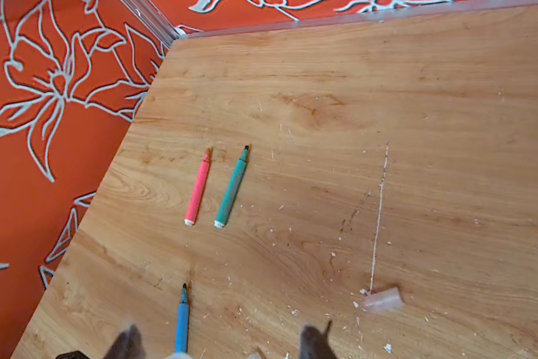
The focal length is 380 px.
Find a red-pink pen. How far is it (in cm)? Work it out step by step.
Position in the image: (205, 164)
Edges: (189, 225), (210, 148)
Size in the image = sqrt((210 - 189)^2 + (225 - 148)^2) = 80 px
Real size ≈ 12.3 cm
Distance from the camera = focal length * real size / size in the image = 380 * 12.3 / 80 = 58.4 cm
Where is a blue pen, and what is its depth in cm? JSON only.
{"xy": [183, 307], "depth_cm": 51.5}
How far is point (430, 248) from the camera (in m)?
0.388
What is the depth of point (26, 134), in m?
0.728
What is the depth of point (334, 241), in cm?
45.0
